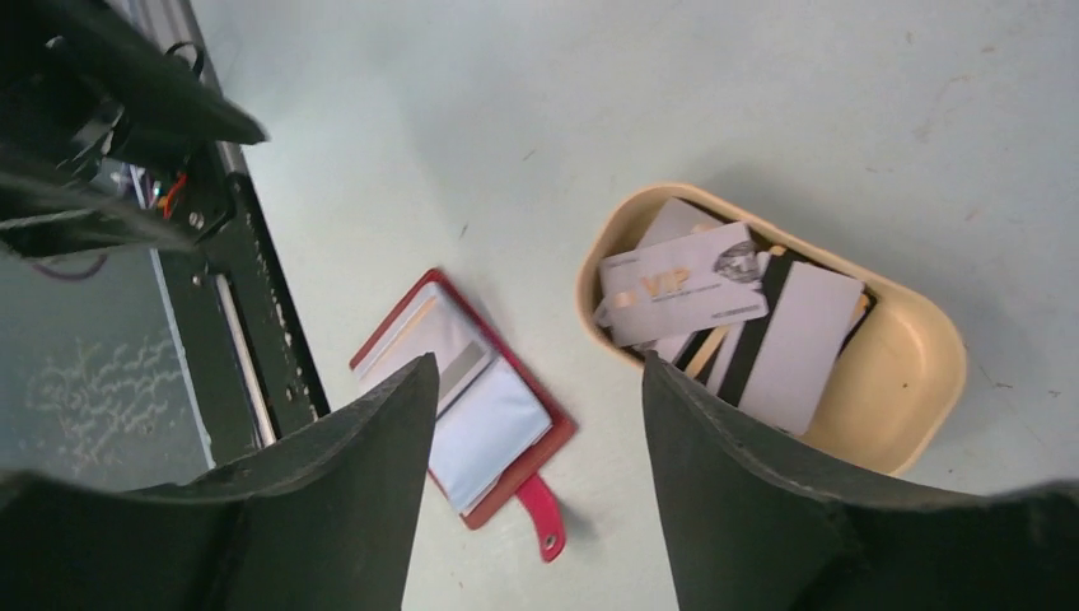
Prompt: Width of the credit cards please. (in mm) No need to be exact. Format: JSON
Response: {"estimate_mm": 55}

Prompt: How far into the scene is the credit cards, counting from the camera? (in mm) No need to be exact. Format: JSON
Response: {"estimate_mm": 302}

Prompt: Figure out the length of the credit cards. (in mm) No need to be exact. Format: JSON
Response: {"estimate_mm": 94}

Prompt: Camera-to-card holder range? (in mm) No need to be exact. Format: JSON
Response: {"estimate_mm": 375}

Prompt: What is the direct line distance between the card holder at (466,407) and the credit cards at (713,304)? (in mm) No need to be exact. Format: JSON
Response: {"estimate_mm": 177}

